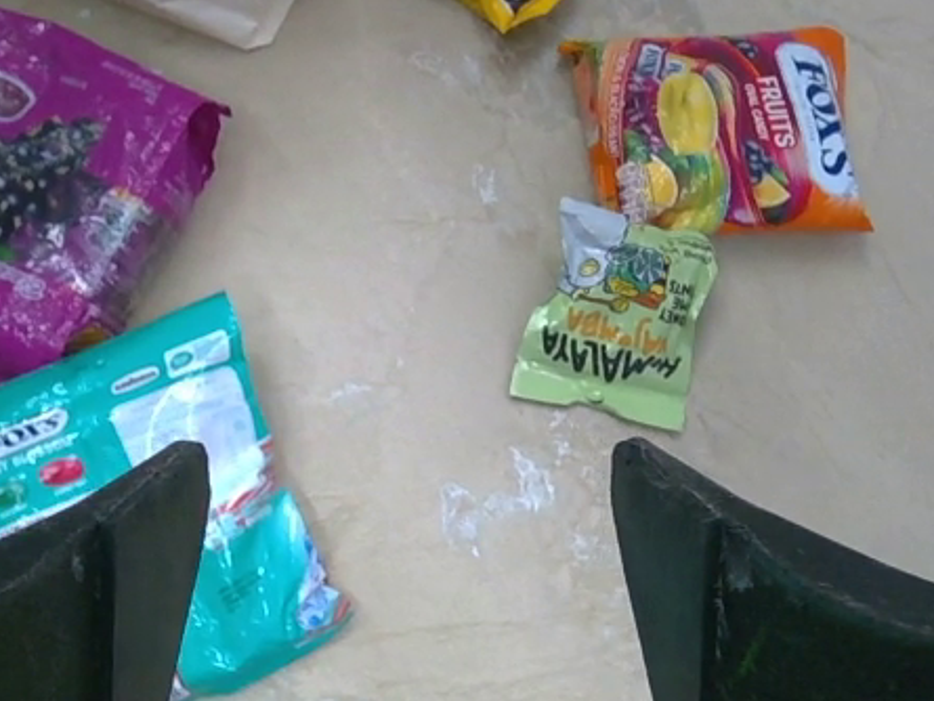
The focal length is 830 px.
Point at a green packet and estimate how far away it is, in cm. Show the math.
Position in the image: (607, 345)
Opposite edges: (597, 404), (635, 225)
Span in pixels = sqrt((635 - 597)^2 + (404 - 225)^2) = 183 px
Actual span ≈ 9.0 cm
Depth = focal length * actual span / span in pixels = 830 * 9.0 / 183 = 40.8 cm
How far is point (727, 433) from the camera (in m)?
0.42
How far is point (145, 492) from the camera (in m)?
0.12
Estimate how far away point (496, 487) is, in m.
0.40
